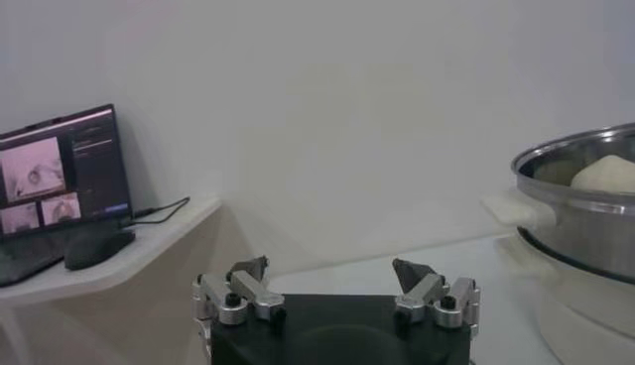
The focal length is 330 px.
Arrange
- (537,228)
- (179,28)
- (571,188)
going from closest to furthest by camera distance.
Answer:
(571,188) < (537,228) < (179,28)

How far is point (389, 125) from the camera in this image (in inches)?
26.13

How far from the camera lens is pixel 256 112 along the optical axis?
688mm

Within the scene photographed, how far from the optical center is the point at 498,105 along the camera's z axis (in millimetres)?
633

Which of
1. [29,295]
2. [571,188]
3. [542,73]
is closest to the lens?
[571,188]

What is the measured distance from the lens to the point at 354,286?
633 mm

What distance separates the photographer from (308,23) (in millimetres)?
640

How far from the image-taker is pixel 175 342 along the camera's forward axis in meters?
0.832

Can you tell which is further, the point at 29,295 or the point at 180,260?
the point at 180,260

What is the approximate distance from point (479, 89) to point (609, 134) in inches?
10.08

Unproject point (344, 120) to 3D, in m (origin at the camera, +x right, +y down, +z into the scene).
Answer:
(0.053, -0.130, 0.671)

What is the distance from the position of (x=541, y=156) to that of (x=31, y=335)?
124.2 centimetres

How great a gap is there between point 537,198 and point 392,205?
38.1cm

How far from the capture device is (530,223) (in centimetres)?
31.1

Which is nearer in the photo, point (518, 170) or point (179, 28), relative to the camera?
point (518, 170)

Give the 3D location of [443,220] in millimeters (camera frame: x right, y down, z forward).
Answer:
(262, 78, 690)

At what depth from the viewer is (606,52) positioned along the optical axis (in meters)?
0.594

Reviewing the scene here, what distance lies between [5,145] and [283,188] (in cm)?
65.2

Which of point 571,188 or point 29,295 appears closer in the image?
point 571,188

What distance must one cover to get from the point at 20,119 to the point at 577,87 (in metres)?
1.196

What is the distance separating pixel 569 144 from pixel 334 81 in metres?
0.408

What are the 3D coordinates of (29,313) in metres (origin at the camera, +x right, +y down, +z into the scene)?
(-0.770, 0.345, 0.860)

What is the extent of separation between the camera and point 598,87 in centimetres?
60.7
